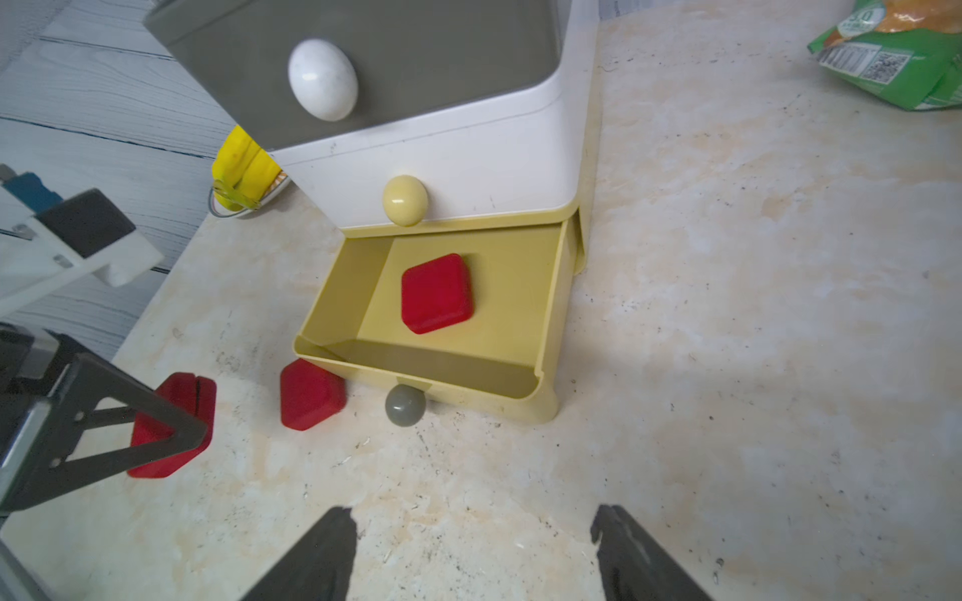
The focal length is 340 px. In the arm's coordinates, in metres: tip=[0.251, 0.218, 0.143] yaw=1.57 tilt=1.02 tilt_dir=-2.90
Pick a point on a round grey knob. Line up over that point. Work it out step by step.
Round grey knob: pixel (406, 403)
Going straight down, the gripper lands at: (556, 516)
Error right in the picture ≈ -0.087 m
Error up in the picture ≈ 0.061 m
Picture right, in the arm's axes = (cos(yaw), sin(yaw)) = (cos(1.57), sin(1.57)) = (0.001, 1.000)
Picture up, in the arm's axes = (-sin(yaw), cos(yaw)) = (-1.000, 0.001)
Move = error right × picture right + error up × picture up = -0.087 × (0.001, 1.000) + 0.061 × (-1.000, 0.001) = (-0.061, -0.087) m
Goal = tip + move = (0.251, 0.218) + (-0.061, -0.087) = (0.190, 0.131) m
Distance to move = √((-0.061)² + (-0.087)²) = 0.106 m
Lined up before moving (within 0.02 m)? 0.106 ≥ 0.02, so no
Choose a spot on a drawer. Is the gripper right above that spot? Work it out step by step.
Drawer: pixel (482, 364)
Going straight down, the gripper lands at: (556, 516)
Error right in the picture ≈ -0.045 m
Error up in the picture ≈ 0.095 m
Picture right, in the arm's axes = (cos(yaw), sin(yaw)) = (cos(1.57), sin(1.57)) = (0.001, 1.000)
Picture up, in the arm's axes = (-sin(yaw), cos(yaw)) = (-1.000, 0.001)
Move = error right × picture right + error up × picture up = -0.045 × (0.001, 1.000) + 0.095 × (-1.000, 0.001) = (-0.095, -0.045) m
Goal = tip + move = (0.251, 0.218) + (-0.095, -0.045) = (0.156, 0.173) m
Distance to move = √((-0.095)² + (-0.045)²) = 0.105 m
Lined up (within 0.02 m)? 0.105 ≥ 0.02, so no
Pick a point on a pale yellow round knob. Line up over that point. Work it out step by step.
Pale yellow round knob: pixel (406, 195)
Going straight down, the gripper lands at: (556, 516)
Error right in the picture ≈ -0.056 m
Error up in the picture ≈ 0.161 m
Picture right, in the arm's axes = (cos(yaw), sin(yaw)) = (cos(1.57), sin(1.57)) = (0.001, 1.000)
Picture up, in the arm's axes = (-sin(yaw), cos(yaw)) = (-1.000, 0.001)
Move = error right × picture right + error up × picture up = -0.056 × (0.001, 1.000) + 0.161 × (-1.000, 0.001) = (-0.161, -0.056) m
Goal = tip + move = (0.251, 0.218) + (-0.161, -0.056) = (0.090, 0.162) m
Distance to move = √((-0.161)² + (-0.056)²) = 0.170 m
Lined up before moving (within 0.02 m)? 0.170 ≥ 0.02, so no
